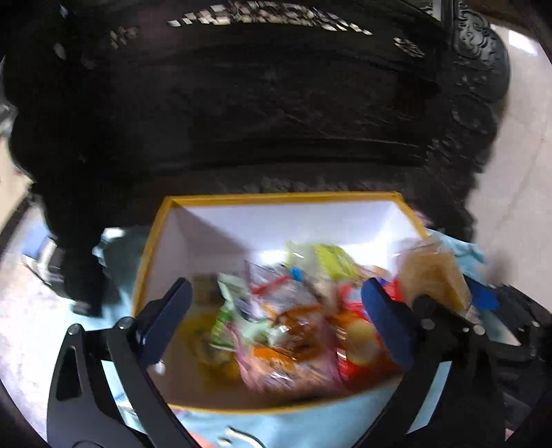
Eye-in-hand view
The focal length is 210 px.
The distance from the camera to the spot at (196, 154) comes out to 0.296 m.
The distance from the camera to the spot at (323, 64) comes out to 0.233 m.
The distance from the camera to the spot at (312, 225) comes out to 0.302 m.
